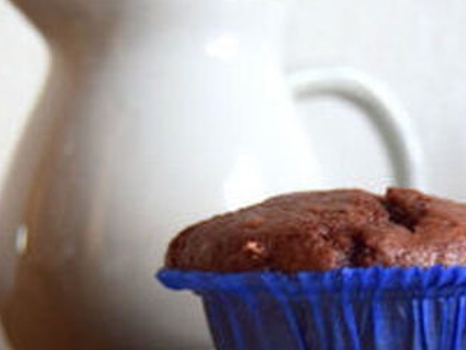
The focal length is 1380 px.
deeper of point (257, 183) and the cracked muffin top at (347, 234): point (257, 183)
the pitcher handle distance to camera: 36.4 cm
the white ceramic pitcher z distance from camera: 32.9 cm
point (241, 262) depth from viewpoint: 27.0 cm
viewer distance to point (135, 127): 33.0 cm
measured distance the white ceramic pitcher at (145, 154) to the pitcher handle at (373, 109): 6.9 cm
